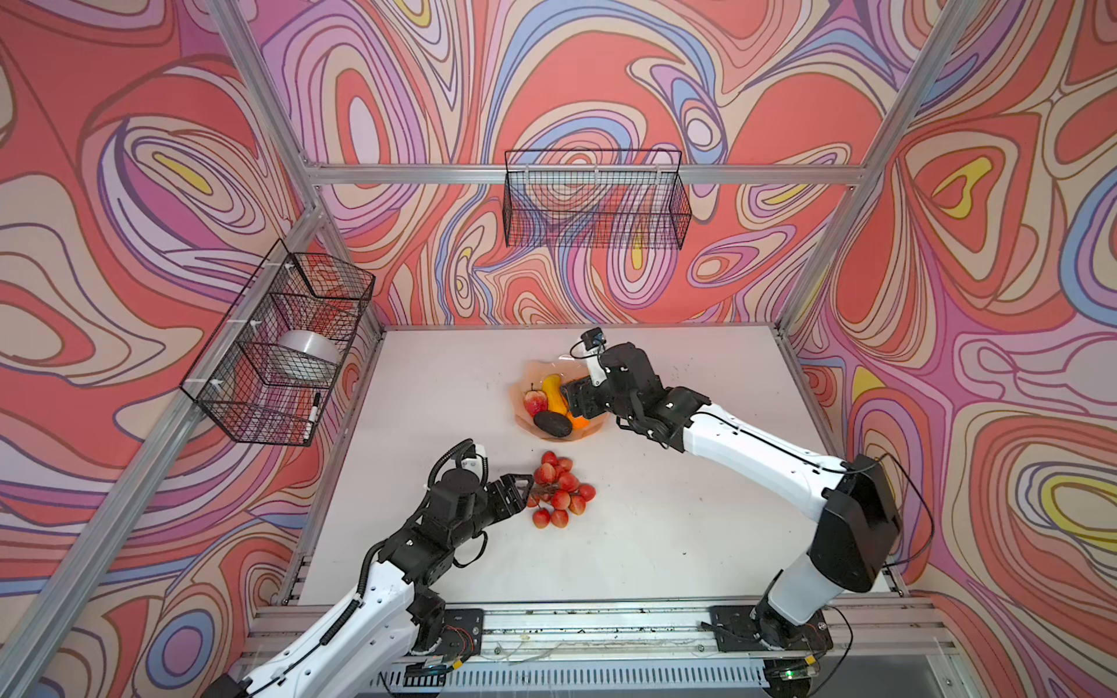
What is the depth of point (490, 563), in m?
0.852
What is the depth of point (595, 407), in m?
0.738
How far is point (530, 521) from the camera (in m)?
0.867
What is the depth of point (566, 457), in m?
0.966
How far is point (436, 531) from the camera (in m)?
0.616
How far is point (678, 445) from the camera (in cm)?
59.2
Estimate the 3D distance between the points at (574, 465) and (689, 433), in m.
0.436
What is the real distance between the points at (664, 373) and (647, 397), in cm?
53.0
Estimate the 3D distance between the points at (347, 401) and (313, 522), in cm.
31.7
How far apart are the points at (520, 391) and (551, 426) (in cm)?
13.8
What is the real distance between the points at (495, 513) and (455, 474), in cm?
12.3
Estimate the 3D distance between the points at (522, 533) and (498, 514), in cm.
17.0
